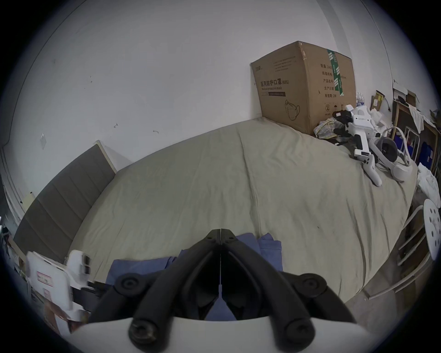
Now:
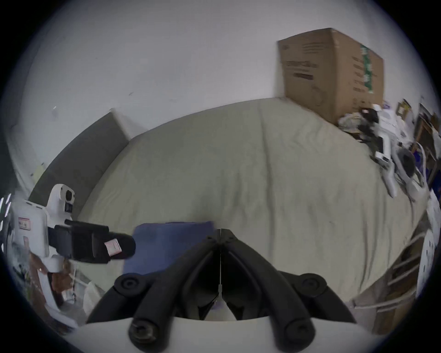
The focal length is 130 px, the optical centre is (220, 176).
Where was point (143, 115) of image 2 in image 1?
[128, 146]
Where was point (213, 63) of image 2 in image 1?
[191, 93]
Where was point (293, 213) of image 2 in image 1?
[278, 226]
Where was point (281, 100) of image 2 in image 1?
[258, 121]
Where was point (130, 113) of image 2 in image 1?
[115, 145]
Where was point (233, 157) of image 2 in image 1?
[215, 181]
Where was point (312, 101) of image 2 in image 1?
[287, 117]
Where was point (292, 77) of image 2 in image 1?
[267, 96]
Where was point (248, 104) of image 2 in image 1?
[227, 129]
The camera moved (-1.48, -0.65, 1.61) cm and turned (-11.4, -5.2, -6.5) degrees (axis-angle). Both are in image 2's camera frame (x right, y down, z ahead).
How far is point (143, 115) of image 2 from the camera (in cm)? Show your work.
Same point in image 1: (128, 146)
Lens distortion: too large to triangulate
Estimated depth ≈ 95.1 cm
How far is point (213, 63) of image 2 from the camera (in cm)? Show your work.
Same point in image 1: (191, 93)
Lens distortion: too large to triangulate
Estimated depth ≈ 71.6 cm
